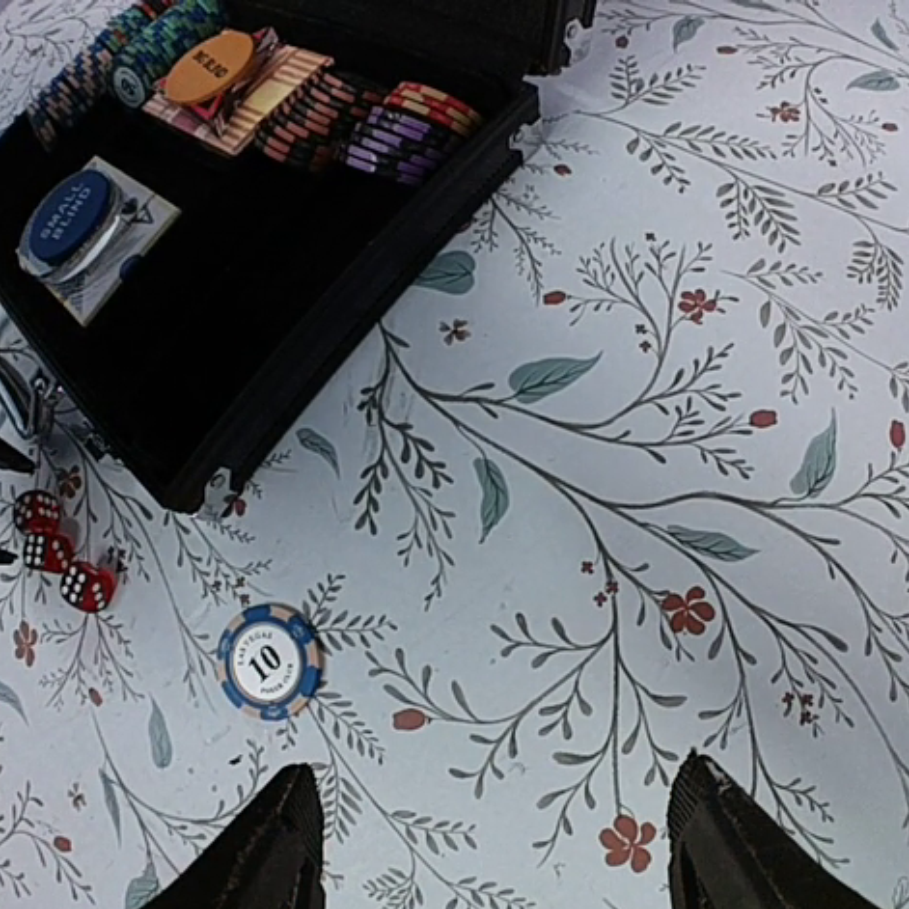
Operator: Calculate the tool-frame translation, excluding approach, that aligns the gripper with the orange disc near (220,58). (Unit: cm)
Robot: Left 12.5 centimeters / up 15.0 centimeters
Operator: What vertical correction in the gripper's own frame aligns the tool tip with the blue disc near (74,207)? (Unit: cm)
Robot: Up 8.7 centimeters
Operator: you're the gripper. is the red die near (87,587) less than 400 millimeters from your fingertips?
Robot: Yes
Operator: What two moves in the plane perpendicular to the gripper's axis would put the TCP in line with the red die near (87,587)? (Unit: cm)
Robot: Left 15.3 centimeters / down 4.8 centimeters
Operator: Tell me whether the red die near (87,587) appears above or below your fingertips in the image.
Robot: Above
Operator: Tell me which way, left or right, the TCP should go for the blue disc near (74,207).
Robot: Left
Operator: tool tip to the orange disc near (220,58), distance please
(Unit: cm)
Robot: 31.4 centimeters
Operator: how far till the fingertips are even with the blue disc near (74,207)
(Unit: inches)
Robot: 8.1 inches
